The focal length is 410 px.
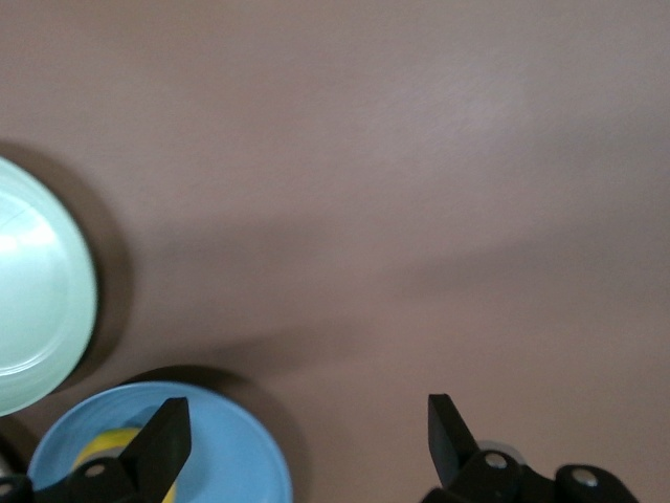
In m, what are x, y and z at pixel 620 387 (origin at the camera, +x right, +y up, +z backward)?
(0.243, -0.115, -0.345)

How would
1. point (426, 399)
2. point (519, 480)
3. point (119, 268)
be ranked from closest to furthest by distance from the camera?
point (519, 480)
point (119, 268)
point (426, 399)

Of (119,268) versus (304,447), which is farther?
(304,447)

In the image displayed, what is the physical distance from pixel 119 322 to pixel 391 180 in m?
0.240

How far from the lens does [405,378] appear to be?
336mm

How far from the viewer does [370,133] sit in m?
0.301

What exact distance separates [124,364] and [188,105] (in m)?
0.210

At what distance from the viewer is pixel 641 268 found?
0.327m

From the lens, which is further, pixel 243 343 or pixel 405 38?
pixel 243 343

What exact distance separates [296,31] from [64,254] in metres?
0.233

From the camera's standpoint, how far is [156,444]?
120mm

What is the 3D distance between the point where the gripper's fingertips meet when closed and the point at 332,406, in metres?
0.188

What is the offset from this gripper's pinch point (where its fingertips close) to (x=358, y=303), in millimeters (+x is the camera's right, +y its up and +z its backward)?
(27, 20, -160)

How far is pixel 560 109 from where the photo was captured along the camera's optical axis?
0.302m

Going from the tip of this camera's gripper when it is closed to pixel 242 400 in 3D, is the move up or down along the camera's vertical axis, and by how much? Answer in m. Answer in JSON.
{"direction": "down", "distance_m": 0.063}

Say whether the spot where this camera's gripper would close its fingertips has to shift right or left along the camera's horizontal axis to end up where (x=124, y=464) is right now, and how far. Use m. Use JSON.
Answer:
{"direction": "left", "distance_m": 0.048}

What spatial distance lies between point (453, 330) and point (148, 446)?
0.262 meters

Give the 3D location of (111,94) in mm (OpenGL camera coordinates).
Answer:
(-163, 114, -289)

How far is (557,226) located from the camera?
318 mm

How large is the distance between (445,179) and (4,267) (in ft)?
1.097

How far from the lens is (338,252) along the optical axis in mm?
316

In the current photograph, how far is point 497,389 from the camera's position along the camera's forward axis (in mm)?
341

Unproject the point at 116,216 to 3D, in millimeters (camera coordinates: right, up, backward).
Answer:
(-167, 28, -305)

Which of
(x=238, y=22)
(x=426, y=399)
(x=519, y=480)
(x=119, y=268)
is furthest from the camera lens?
(x=426, y=399)

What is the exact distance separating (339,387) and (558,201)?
229mm

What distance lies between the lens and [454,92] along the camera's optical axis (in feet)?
0.976
